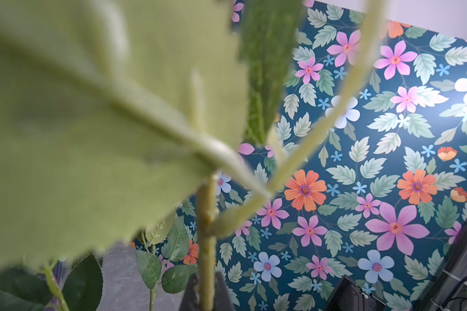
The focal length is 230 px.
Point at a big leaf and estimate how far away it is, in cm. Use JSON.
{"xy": [84, 284], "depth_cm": 17.1}
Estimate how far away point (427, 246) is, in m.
0.620
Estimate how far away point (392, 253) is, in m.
0.645
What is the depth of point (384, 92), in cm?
63.9
